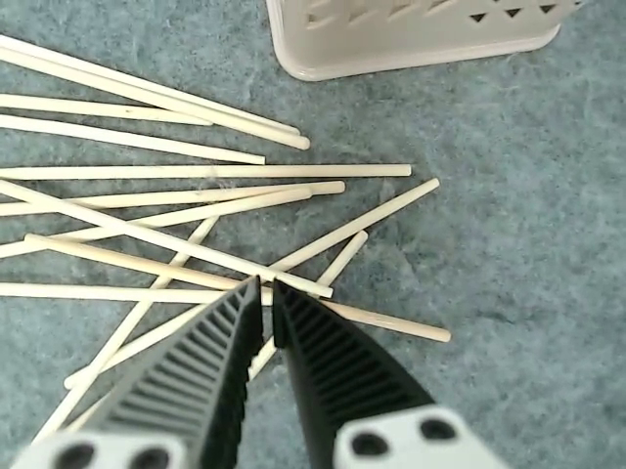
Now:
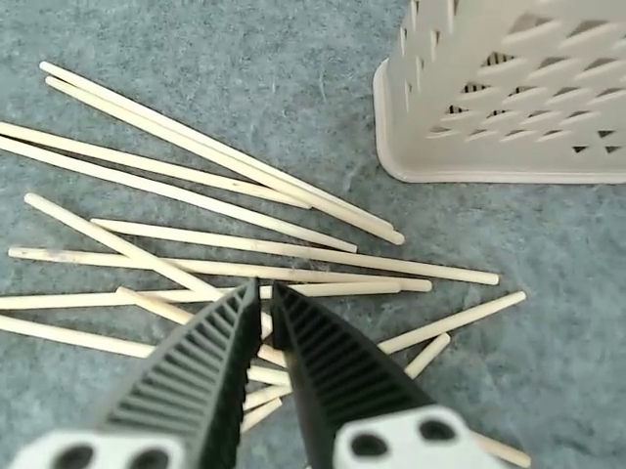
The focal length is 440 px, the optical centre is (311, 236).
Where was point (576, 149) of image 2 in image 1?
[475, 19]
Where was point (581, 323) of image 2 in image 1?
[498, 201]
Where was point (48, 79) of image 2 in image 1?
out of view
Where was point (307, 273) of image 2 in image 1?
[216, 192]
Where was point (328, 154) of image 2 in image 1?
[223, 63]
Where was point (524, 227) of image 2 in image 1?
[437, 111]
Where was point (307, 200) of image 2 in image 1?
[208, 117]
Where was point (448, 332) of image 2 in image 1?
[365, 229]
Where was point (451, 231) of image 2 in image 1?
[361, 127]
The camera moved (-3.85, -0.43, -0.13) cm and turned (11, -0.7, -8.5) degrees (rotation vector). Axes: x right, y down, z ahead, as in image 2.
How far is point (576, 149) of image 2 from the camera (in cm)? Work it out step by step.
Match in image 1: (475, 19)
Lens distortion: small
Without the rotation = (475, 19) rotated by (-11, 0.7, 8.5) degrees = (493, 140)
Disparity in x = 493 - 576 = -83 px
Pixels from centre = 493 - 311 = 182 px
Depth = (focal length · move right - pixels from centre · move ahead) / disparity = (440 · (-3.85) - 182 · (-0.13)) / (-83) = (-1694 - (-23.66)) / (-83) = -1670.34 / (-83) = 20.1 cm
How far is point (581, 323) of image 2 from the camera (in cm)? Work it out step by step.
Match in image 1: (498, 201)
Lens distortion: small
Without the rotation = (498, 201) rotated by (-11, 0.7, 8.5) degrees = (503, 314)
Disparity in x = 503 - 581 = -78 px
Pixels from centre = 503 - 311 = 192 px
Depth = (focal length · move right - pixels from centre · move ahead) / disparity = (440 · (-3.85) - 192 · (-0.13)) / (-78) = (-1694 - (-24.96)) / (-78) = -1669.04 / (-78) = 21.4 cm
